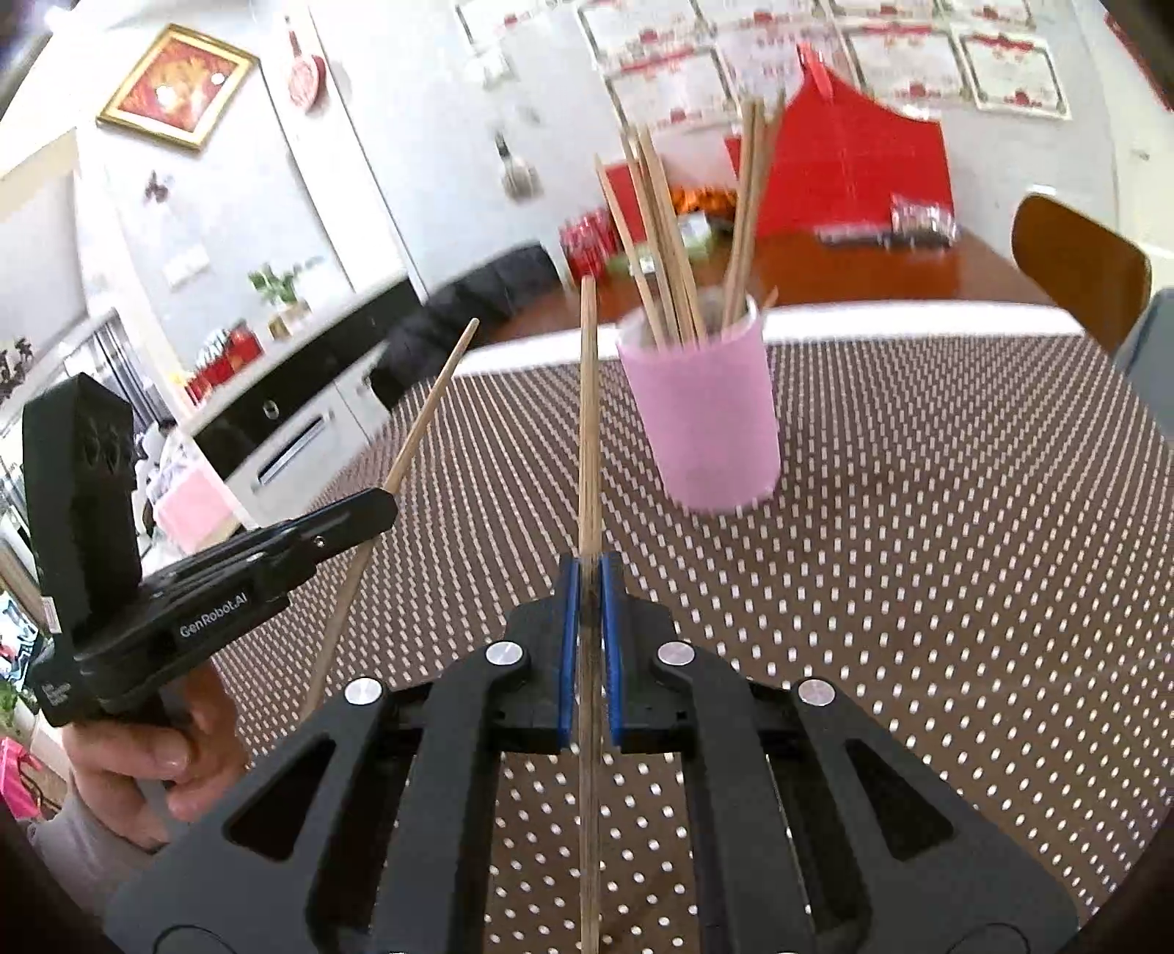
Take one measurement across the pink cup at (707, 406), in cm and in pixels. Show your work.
Actual size ≈ 7.6 cm
Opposite edges: (641, 417), (773, 397)
Size in pixels = √((773 - 641)² + (417 - 397)²) = 134 px
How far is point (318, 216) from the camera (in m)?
1.281
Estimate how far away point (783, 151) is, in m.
0.597
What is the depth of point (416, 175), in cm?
109.9
